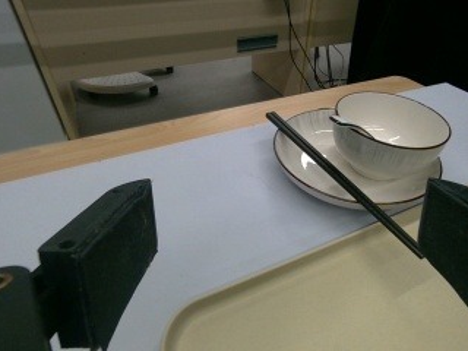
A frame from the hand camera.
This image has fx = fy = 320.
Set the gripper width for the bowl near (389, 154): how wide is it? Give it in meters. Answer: 0.110
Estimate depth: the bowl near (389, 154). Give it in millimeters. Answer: 287
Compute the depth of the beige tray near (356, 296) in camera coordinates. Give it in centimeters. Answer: 24.3
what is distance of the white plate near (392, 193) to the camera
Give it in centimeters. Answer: 32.5
